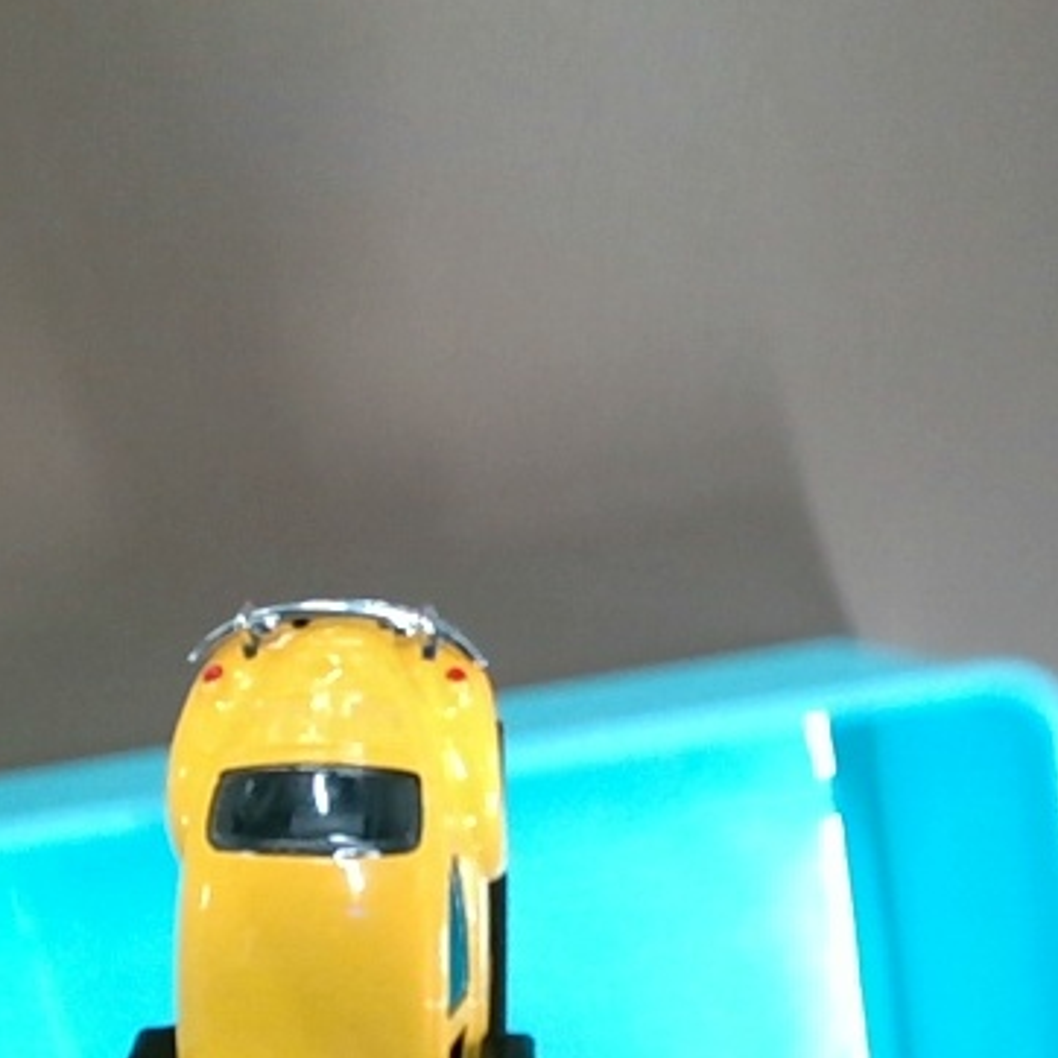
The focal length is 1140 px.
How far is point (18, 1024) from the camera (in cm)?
35.2
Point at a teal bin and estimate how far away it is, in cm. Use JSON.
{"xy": [802, 968], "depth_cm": 32.4}
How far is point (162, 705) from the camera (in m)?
0.331
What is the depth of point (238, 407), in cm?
31.2
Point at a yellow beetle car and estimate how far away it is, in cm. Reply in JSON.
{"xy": [334, 755], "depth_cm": 13.9}
